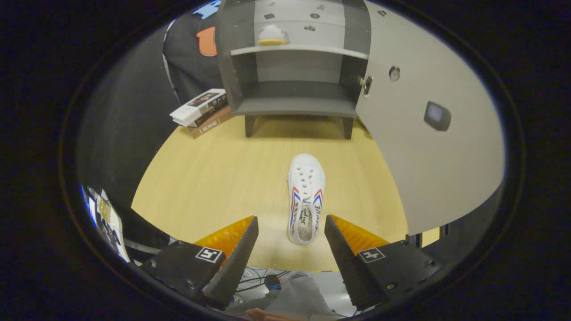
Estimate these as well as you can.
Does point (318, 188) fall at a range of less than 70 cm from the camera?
Yes.
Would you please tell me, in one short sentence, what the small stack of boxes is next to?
The stack of boxes is to the left of the grey shelf unit.
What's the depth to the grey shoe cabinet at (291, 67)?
Approx. 48.6 cm.
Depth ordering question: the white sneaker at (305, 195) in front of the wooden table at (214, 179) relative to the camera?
Yes.
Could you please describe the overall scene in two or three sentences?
A fisheye view looks past two dark gripper fingers with yellow-orange inner pads toward a light wood-coloured surface. A white shoe lies in the middle, with a small grey shelf unit standing behind it. Some boxes are stacked on the left, and a pale panel with a few small objects or markings on it is on the right.
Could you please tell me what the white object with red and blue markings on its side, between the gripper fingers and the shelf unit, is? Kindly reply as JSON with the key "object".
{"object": "sneaker"}
